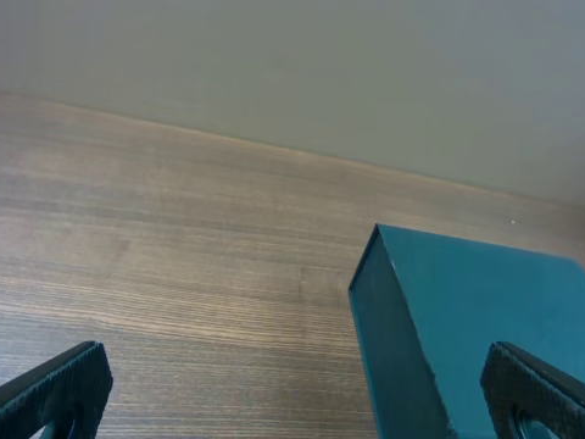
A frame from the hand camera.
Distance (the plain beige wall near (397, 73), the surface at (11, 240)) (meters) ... 0.513
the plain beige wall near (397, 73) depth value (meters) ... 0.574
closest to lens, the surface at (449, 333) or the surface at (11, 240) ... surface at (449, 333)
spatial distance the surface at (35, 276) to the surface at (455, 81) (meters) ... 0.578
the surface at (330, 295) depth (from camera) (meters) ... 0.371
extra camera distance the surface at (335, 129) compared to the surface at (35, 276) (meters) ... 0.308
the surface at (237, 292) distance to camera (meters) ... 0.347
